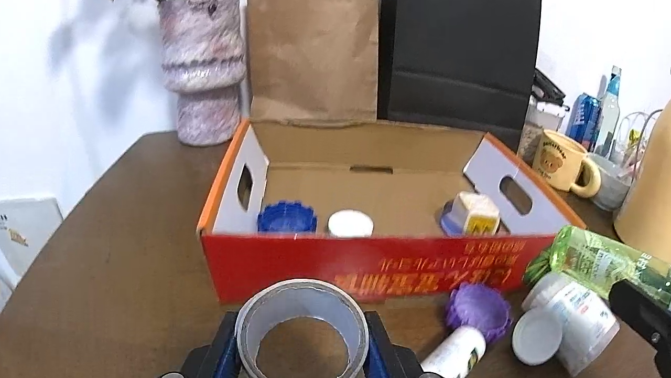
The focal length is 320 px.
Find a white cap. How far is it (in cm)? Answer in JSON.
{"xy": [344, 223], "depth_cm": 29.6}
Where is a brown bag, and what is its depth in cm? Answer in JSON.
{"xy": [312, 31], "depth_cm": 41.7}
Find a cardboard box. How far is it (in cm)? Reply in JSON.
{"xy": [397, 173], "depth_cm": 41.2}
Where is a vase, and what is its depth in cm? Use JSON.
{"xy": [204, 66], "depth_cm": 39.5}
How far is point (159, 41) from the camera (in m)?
0.464
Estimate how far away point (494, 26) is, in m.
0.345
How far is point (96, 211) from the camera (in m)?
0.343
